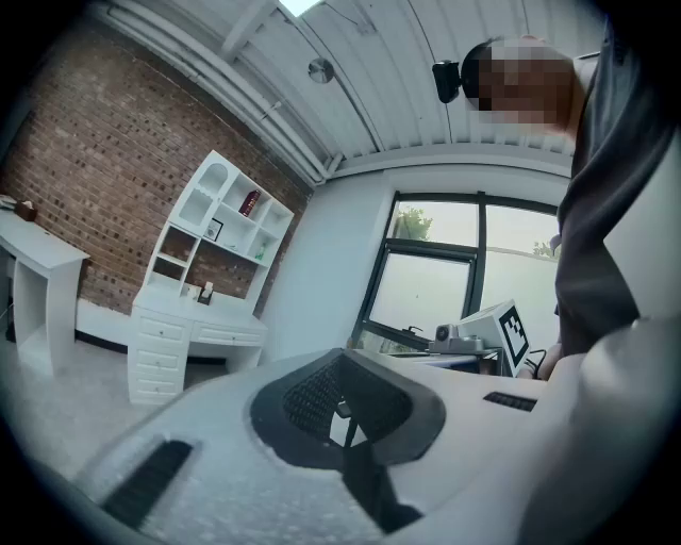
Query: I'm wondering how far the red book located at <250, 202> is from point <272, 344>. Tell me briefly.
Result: The Euclidean distance from point <272, 344> to the red book located at <250, 202> measures 1.50 meters.
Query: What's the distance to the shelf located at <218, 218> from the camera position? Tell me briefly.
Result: The camera is separated from the shelf located at <218, 218> by 1.28 meters.
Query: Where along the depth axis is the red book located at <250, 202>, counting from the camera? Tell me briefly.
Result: The red book located at <250, 202> has a depth from the camera of 1.29 meters.
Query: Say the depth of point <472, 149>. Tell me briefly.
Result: Point <472, 149> is at a depth of 1.04 meters.
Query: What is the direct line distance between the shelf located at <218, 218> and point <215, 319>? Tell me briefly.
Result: Between the shelf located at <218, 218> and point <215, 319>, the distance is 0.93 meters.
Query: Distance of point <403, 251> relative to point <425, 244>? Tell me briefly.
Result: Straight-line distance, point <425, 244> to point <403, 251>: 0.22 meters.
